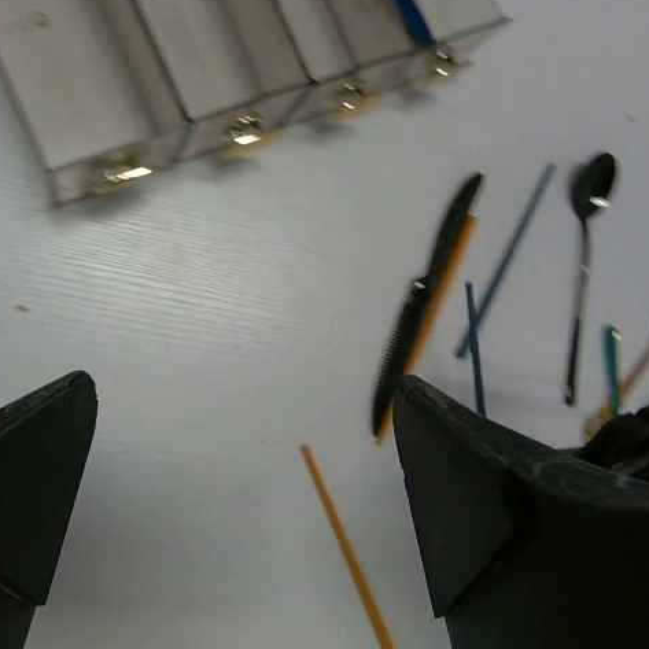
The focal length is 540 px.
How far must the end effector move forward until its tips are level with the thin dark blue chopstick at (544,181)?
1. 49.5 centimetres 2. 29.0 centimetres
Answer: 2
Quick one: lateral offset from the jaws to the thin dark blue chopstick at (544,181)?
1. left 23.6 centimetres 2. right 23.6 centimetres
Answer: 2
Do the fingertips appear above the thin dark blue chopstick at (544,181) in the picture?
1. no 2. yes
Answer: 1
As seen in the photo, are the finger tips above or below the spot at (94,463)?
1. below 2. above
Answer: 2
